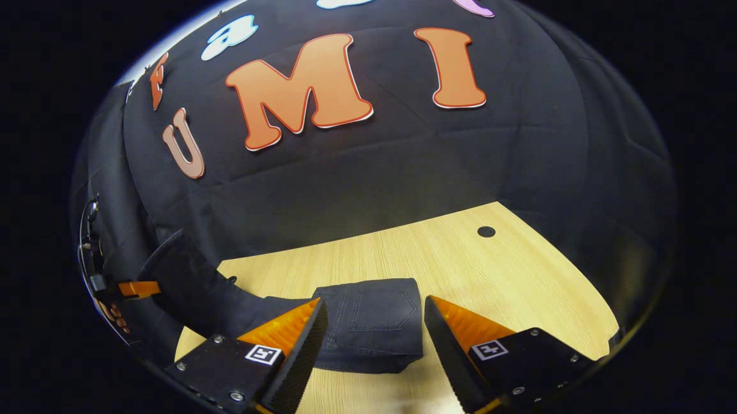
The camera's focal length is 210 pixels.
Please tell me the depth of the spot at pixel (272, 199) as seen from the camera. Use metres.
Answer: 0.570 m
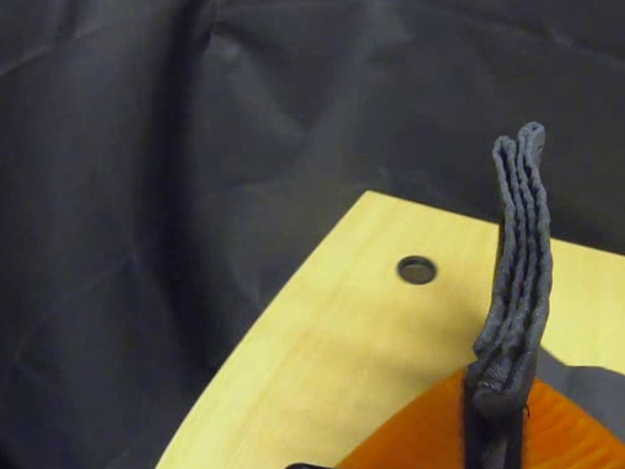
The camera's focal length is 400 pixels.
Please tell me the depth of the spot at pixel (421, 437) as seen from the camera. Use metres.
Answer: 0.100 m
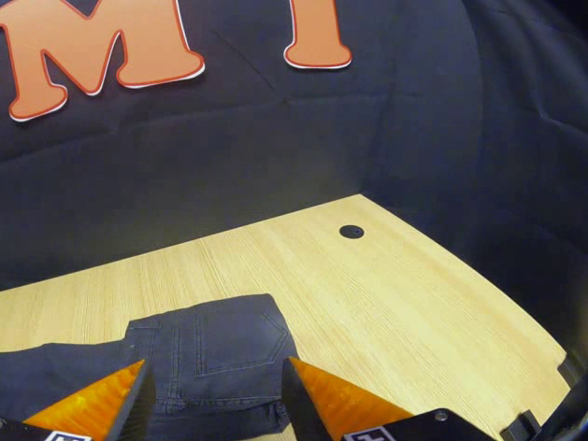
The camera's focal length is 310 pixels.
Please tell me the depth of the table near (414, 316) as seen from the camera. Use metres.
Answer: 0.442 m
